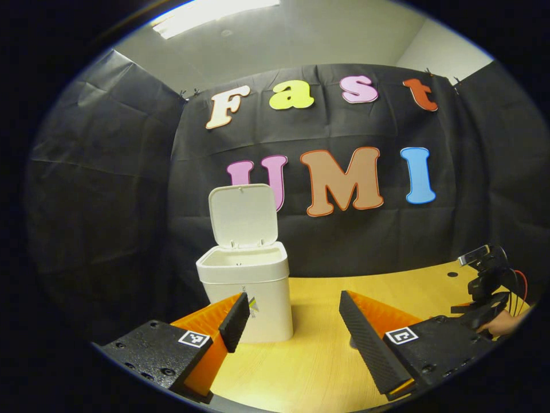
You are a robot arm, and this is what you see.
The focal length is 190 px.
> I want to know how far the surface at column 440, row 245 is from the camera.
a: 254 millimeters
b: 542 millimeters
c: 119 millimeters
b: 542 millimeters
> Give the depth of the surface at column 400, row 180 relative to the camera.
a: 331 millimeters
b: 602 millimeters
b: 602 millimeters
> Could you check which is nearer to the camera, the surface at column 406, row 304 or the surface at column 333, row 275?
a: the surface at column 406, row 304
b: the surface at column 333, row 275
a: the surface at column 406, row 304
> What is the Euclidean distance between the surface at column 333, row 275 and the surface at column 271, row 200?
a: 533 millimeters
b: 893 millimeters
a: 533 millimeters
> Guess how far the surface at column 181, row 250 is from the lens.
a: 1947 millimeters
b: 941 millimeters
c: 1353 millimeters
b: 941 millimeters
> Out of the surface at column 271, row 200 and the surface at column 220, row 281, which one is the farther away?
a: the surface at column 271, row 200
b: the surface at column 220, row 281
a: the surface at column 271, row 200
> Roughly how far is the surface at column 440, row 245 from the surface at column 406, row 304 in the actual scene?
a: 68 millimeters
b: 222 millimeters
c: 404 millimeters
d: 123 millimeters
c: 404 millimeters
